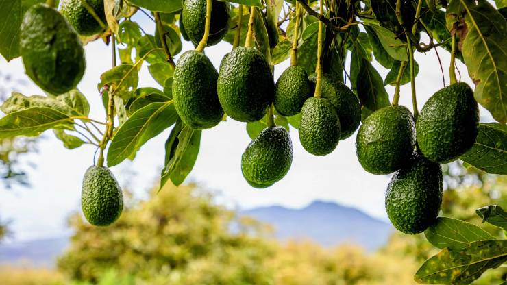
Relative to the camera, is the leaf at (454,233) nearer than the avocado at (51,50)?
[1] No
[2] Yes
[1] No
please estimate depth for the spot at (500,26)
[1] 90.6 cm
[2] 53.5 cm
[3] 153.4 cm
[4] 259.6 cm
[1] 90.6 cm
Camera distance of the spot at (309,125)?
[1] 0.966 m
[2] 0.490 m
[1] 0.966 m
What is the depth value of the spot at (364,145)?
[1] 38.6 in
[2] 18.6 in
[1] 38.6 in
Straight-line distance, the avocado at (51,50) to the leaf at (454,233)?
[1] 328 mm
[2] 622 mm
[2] 622 mm
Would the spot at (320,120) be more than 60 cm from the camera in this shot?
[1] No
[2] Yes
[2] Yes
